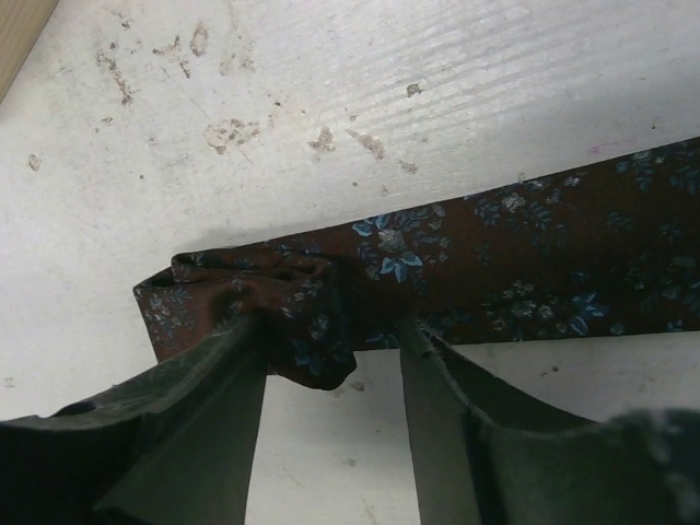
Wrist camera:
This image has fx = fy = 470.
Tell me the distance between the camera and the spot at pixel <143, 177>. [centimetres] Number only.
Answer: 18.3
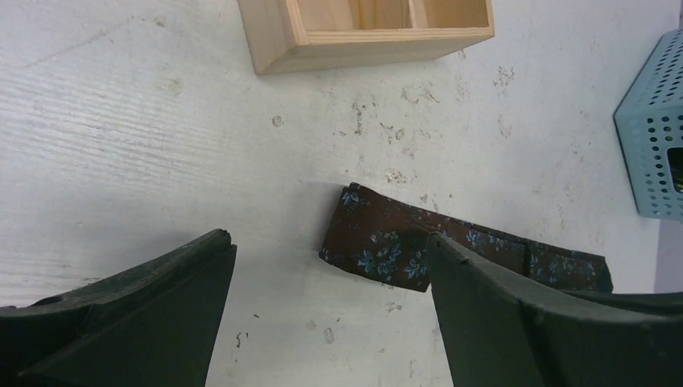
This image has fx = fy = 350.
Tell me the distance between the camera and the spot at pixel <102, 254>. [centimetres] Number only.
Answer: 16.5
